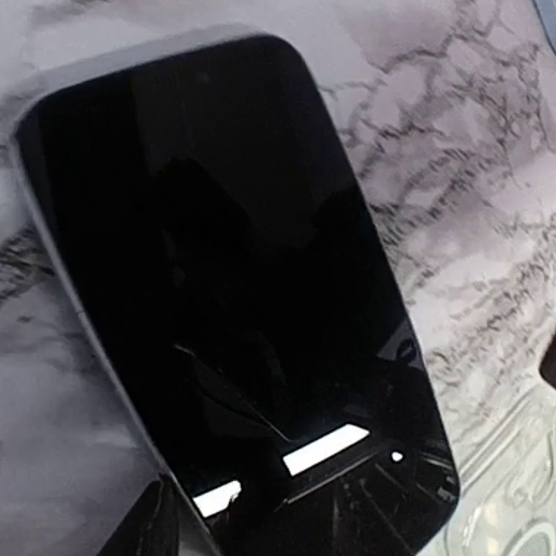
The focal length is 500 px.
hand lined up w/ the phone at (189, 185) to within 30 mm?
No.
